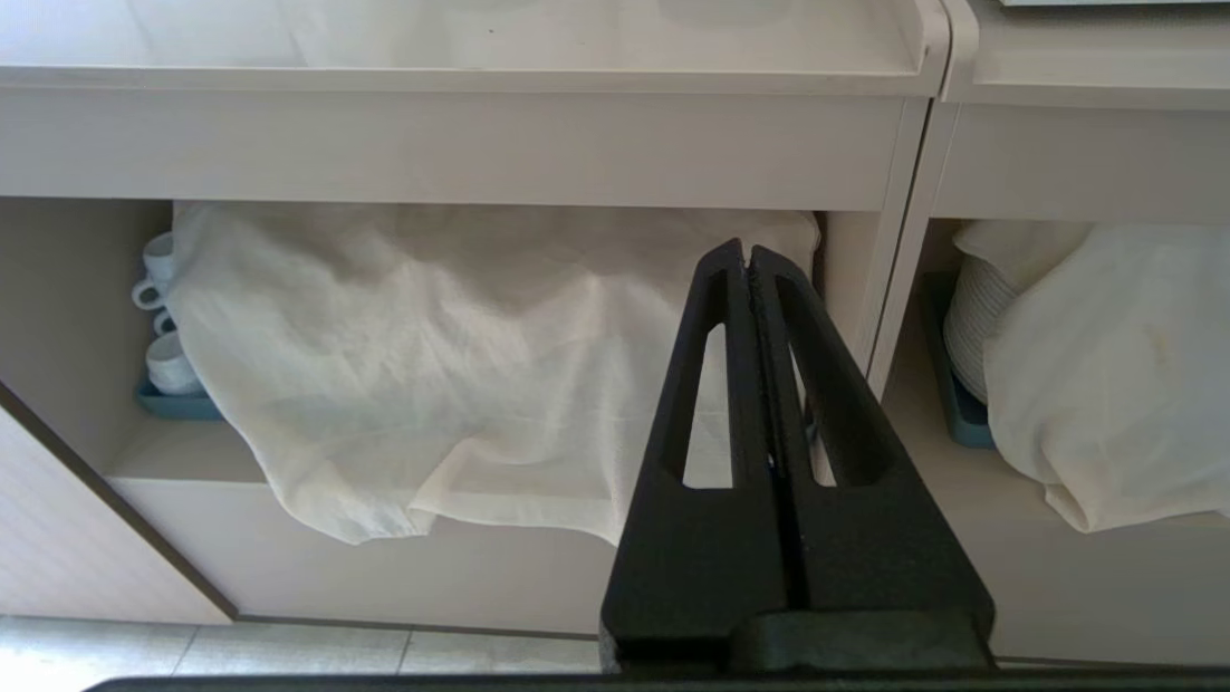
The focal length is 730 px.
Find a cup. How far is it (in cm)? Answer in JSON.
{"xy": [174, 381], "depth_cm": 83.4}
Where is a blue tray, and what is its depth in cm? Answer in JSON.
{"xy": [968, 420], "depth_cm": 80.2}
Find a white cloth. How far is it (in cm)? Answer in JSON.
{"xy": [428, 344], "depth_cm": 75.3}
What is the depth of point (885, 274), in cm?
54.4
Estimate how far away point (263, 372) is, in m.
0.786
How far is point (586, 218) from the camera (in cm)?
76.9
